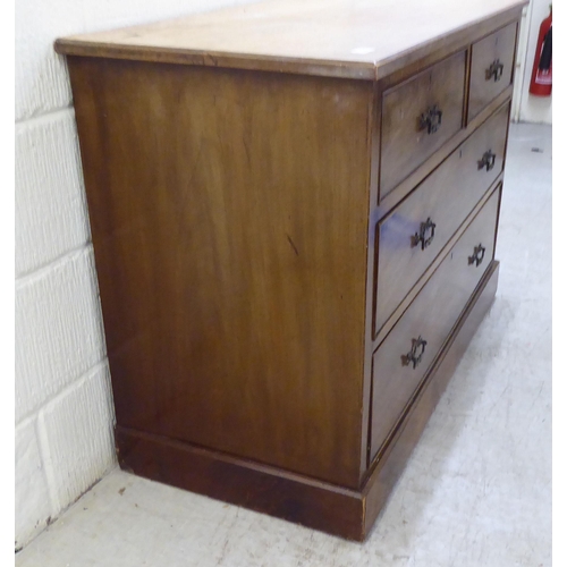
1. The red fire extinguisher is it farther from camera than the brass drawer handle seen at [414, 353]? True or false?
True
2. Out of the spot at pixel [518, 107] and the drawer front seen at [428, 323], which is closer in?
drawer front seen at [428, 323]
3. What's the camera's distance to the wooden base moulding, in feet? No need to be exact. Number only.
7
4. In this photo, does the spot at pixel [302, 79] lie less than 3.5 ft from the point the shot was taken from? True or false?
False
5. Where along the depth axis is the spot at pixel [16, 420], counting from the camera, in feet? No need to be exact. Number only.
7
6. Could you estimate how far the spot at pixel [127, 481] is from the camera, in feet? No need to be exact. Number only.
7
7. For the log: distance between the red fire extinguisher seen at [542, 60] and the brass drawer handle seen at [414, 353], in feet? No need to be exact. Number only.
10
